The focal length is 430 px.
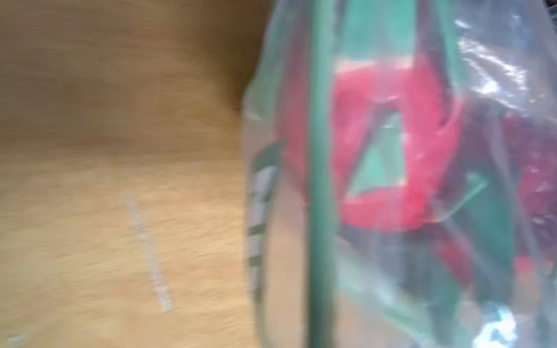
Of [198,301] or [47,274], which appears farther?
[198,301]

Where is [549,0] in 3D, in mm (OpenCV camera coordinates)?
(288, -176, 468)

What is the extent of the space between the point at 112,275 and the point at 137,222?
0.02 m

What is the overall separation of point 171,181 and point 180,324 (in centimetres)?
6.3

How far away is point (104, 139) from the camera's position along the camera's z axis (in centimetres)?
19.4

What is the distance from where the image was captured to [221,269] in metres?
0.22

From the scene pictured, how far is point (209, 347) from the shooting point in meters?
0.21

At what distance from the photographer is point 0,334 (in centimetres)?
15.9

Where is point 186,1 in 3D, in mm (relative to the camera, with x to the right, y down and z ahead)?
(-52, -91, 233)

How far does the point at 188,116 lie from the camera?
22.1 cm

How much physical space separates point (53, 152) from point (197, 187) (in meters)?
0.07

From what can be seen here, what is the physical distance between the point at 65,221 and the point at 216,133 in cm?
8.6

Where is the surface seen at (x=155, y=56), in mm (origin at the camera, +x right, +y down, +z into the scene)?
(-65, -57, 217)

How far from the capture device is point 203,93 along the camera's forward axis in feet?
0.75

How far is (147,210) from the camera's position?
0.20 meters

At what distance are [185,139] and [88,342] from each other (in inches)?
3.82

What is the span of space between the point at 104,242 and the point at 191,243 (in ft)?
0.14

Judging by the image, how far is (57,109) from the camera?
18.5cm

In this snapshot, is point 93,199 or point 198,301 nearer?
point 93,199

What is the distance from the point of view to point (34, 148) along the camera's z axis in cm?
17.7
